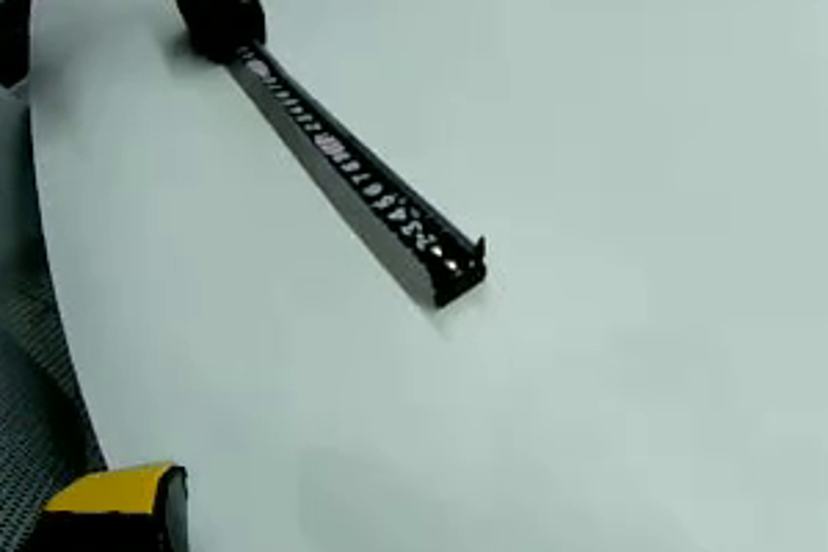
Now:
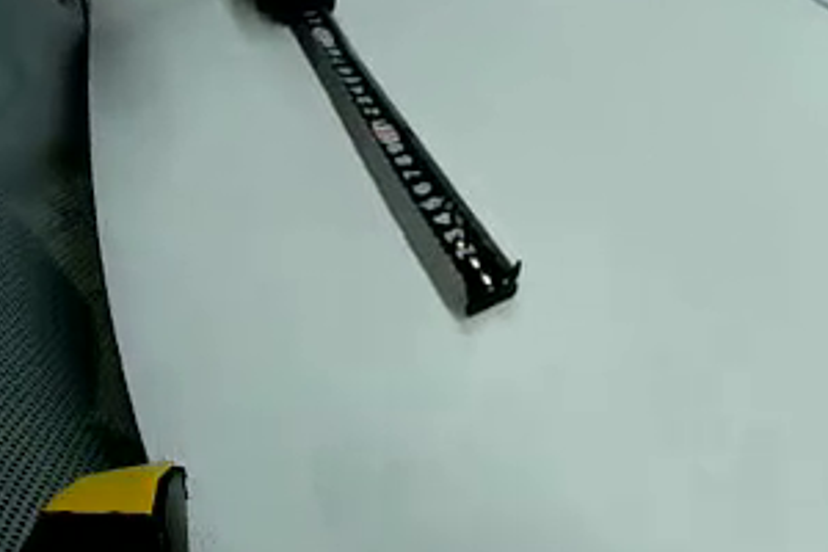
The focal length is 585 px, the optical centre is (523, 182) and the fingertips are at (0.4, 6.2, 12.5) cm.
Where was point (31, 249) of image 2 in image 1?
out of view
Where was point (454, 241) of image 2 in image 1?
[412, 234]
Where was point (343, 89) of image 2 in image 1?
[282, 112]
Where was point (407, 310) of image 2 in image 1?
[376, 309]
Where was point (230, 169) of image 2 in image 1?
[179, 205]
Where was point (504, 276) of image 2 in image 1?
[469, 259]
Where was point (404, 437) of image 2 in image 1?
[389, 441]
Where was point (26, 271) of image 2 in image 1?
out of view
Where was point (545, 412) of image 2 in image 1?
[536, 393]
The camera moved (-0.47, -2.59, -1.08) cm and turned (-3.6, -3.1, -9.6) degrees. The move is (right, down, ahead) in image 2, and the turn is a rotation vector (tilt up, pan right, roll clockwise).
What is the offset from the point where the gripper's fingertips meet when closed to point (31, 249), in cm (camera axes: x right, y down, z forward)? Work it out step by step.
Same point in image 1: out of view, so can't triangulate
Depth by eye: about 21.4 cm
Right of the camera: about -24.5 cm
Down from the camera: about 3.3 cm
From the fingertips = (right, down, depth) - fingertips = (-24.5, 3.3, 21.4) - (0.4, 6.2, 12.5) = (-24.9, -2.9, 8.9) cm
Between the fingers? no
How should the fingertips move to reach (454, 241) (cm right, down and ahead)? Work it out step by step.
Same point in image 1: (412, 234)
Lens distortion: small
Without the rotation = (412, 234) rotated by (3.6, 3.1, 9.6) degrees = (441, 181)
Shift in y = 181 - 241 = -60 px
Pixels from centre = 181 - 182 = -1 px
Depth = (focal length * move down - pixels from centre * move ahead) / shift = (585 * (-2.59) - (-1) * (-1.08)) / (-60) = (-1515.15 - 1.08) / (-60) = -1516.23 / (-60) = 25.3 cm
Right of the camera = (x - centre x) * depth / focal length = (454 - 523) * 25.3 / 585 = -3.0 cm
Down from the camera = (y - centre y) * depth / focal length = (241 - 182) * 25.3 / 585 = 2.6 cm
From the fingertips = (right, down, depth) - fingertips = (-3.0, 2.6, 25.3) - (0.4, 6.2, 12.5) = (-3.4, -3.6, 12.8) cm
Between the fingers? no
